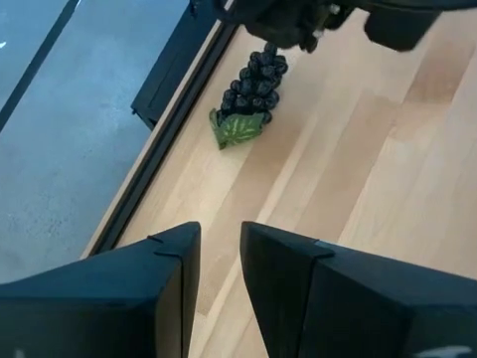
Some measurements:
How far does the hand need to go straight ahead to be even with the green leaf near (241, 127)? Answer in inches. Use a full sentence. The axial distance from the jaws to the green leaf near (241, 127) is 11.6 in.
How far left/right must the TCP travel to sit in line with the green leaf near (241, 127)? Answer in inches. Use a full sentence. With respect to the gripper tips, the lateral displacement of the green leaf near (241, 127) is 1.9 in right.
